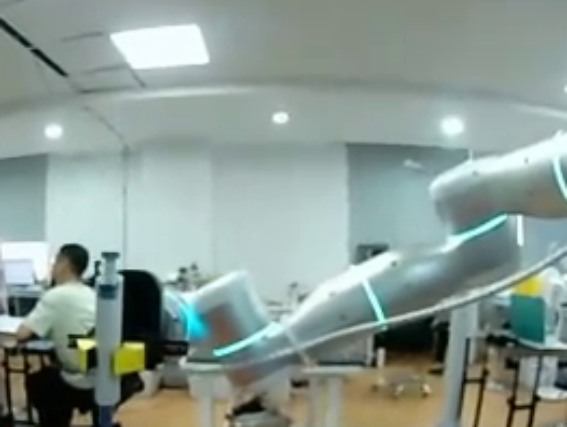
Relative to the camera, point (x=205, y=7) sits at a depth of 259cm.
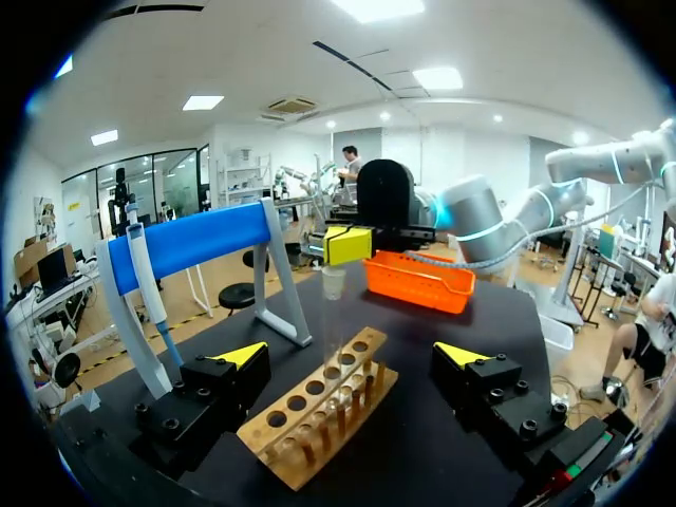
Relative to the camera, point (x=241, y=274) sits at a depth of 260cm.
